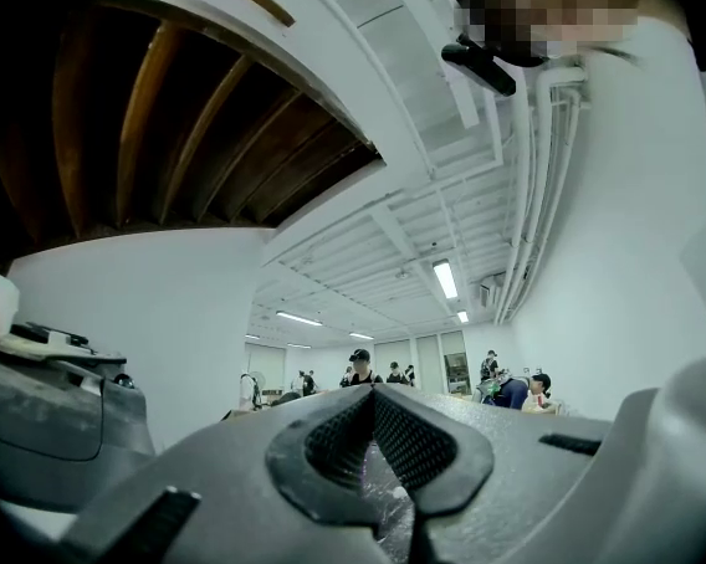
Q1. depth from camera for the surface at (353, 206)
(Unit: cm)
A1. Approximately 150.2 cm.

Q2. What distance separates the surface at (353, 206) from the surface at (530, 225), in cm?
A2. The distance is about 170.4 cm.

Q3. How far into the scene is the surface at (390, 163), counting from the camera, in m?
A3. I'd say 1.143 m.

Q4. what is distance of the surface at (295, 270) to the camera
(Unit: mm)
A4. Depth: 2898 mm.

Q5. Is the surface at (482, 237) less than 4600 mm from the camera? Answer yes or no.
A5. Yes.

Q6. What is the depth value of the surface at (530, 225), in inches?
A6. I'd say 53.1 in.

